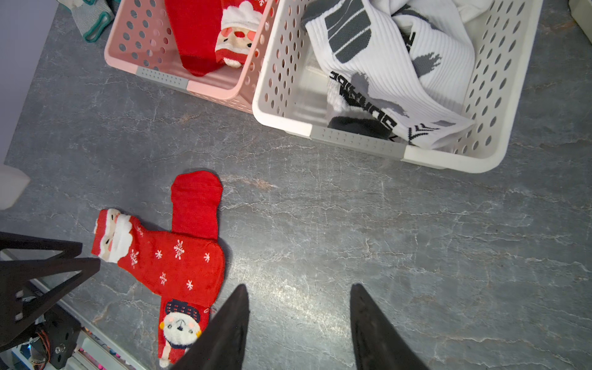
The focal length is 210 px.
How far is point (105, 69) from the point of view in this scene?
387mm

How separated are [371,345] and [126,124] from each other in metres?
0.456

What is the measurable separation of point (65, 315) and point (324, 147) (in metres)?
0.496

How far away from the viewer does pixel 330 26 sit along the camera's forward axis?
214 mm

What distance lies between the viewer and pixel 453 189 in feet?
0.754

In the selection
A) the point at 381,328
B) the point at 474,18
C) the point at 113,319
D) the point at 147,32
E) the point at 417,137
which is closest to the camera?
the point at 381,328

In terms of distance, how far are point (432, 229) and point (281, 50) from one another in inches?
9.73

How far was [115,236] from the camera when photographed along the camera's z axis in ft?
1.079

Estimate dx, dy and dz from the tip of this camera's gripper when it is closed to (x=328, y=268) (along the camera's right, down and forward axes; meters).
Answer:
(0.038, 0.050, 0.159)

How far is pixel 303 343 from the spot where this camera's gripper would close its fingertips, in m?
0.207

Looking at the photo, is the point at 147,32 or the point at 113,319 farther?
the point at 113,319

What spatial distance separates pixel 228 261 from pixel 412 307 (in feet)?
0.756

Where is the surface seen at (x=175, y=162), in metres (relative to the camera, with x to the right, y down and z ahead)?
(-0.191, -0.026, 0.326)

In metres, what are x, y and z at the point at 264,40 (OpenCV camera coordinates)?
(-0.034, -0.136, 0.217)

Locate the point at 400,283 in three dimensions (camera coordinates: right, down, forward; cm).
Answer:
(11.7, 10.9, 23.4)

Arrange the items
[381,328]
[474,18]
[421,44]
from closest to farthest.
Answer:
[381,328], [421,44], [474,18]

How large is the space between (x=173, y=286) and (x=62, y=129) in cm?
37.9

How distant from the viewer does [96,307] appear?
13.30 inches

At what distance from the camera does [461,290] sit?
22.0 centimetres

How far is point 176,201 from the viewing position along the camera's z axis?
310 mm

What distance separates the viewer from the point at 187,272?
289 millimetres

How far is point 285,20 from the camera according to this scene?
21.7 centimetres

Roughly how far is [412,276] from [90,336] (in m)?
0.499

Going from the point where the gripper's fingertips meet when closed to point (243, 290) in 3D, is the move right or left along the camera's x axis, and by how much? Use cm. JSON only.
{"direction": "left", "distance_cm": 2.4}

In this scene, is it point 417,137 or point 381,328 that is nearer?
point 381,328

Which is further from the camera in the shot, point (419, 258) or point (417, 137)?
point (419, 258)

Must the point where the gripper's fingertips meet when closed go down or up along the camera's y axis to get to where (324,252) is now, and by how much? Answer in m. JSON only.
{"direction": "down", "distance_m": 0.032}
